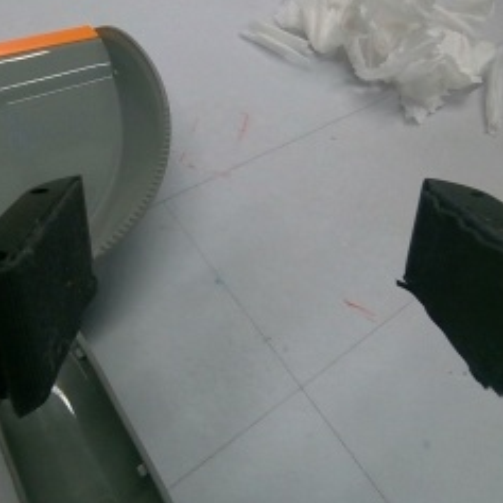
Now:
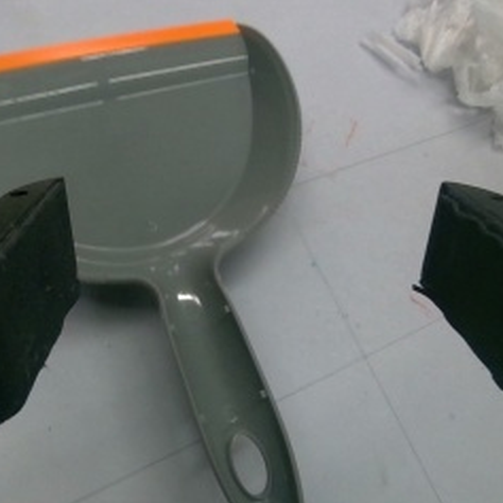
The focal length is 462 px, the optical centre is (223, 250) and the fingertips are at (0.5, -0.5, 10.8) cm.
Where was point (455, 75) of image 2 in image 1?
[348, 52]
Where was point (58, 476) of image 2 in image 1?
out of view
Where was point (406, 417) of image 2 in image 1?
[368, 457]
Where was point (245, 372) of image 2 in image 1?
[118, 444]
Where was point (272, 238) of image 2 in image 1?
[160, 258]
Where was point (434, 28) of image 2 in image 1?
[316, 10]
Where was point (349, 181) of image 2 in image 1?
[248, 178]
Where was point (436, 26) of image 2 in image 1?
[317, 7]
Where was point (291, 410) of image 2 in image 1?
[213, 479]
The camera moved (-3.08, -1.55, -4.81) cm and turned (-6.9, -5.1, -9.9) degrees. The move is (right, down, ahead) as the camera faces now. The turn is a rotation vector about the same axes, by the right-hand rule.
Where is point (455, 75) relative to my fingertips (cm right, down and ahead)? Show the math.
In image 1: (348, 52)
Lens distortion: small
Corrected for the turn = (348, 52) rotated by (6.9, 5.1, 9.9) degrees = (443, 6)
Shift in y = 6 - 75 = -69 px
Pixels from centre = 6 - 250 = -244 px
Depth = (focal length · move down - pixels from centre · move ahead) / shift = (462 · (-1.55) - (-244) · (-4.81)) / (-69) = (-716.1 - 1173.64) / (-69) = -1889.74 / (-69) = 27.4 cm
Right of the camera ≈ 13.9 cm
Down from the camera ≈ -10.5 cm
Offset = (right, down, depth) - fingertips = (13.9, -10.5, 27.4) - (0.5, -0.5, 10.8) = (13.4, -10.0, 16.6) cm
Between the fingers? no
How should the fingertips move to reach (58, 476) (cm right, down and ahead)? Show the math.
In image 1: out of view, so can't triangulate
Depth by eye ≈ 17.6 cm
Right of the camera = (x - centre x) · depth / focal length = (58 - 223) · 17.6 / 462 = -6.3 cm
Down from the camera = (y - centre y) · depth / focal length = (476 - 250) · 17.6 / 462 = 8.6 cm
Offset = (right, down, depth) - fingertips = (-6.3, 8.6, 17.6) - (0.5, -0.5, 10.8) = (-6.8, 9.1, 6.8) cm
Between the fingers? no
